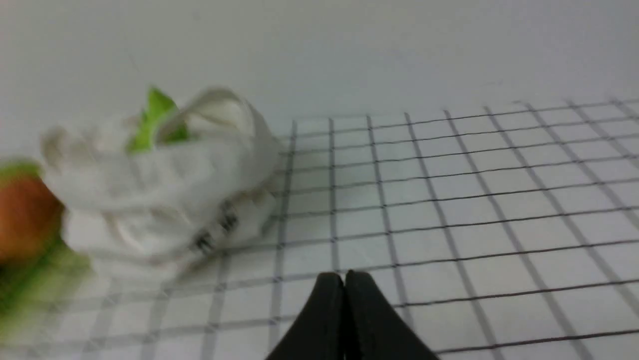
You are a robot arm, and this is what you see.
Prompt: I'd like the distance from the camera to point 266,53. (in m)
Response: About 0.536 m from the camera.

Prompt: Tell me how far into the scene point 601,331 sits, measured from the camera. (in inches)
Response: Approximately 11.5 in.

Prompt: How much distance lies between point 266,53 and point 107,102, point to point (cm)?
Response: 21.5 cm

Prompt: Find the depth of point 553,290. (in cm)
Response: The camera is 32.6 cm from point 553,290.

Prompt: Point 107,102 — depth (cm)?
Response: It's 57.4 cm away.

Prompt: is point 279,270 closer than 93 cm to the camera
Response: Yes

